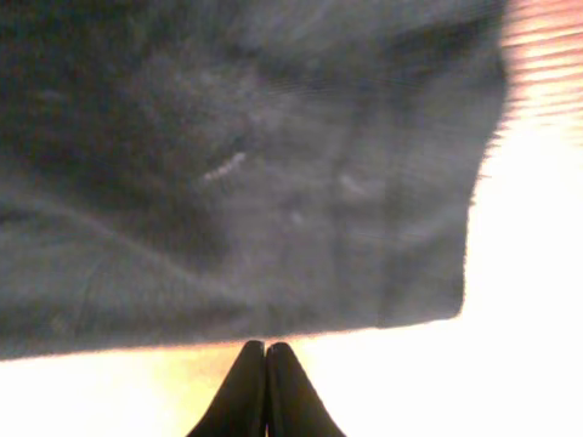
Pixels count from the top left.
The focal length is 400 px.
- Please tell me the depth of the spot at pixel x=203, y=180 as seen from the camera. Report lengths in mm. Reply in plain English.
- The estimated depth of the spot at pixel x=203, y=180 from the camera is 99 millimeters.
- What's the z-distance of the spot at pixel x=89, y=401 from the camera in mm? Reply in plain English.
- The estimated depth of the spot at pixel x=89, y=401 from the camera is 151 millimeters.
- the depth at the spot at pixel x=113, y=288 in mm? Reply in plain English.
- The camera's distance to the spot at pixel x=113, y=288 comes out to 117 millimeters.
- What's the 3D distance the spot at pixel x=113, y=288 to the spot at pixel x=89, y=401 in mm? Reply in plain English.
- As the crow flies, the spot at pixel x=113, y=288 to the spot at pixel x=89, y=401 is 67 millimeters.
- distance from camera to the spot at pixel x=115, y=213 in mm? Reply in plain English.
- The spot at pixel x=115, y=213 appears at a camera distance of 102 millimeters.
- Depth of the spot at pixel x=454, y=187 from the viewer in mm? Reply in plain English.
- Relative to the camera, the spot at pixel x=454, y=187 sits at a depth of 106 millimeters.
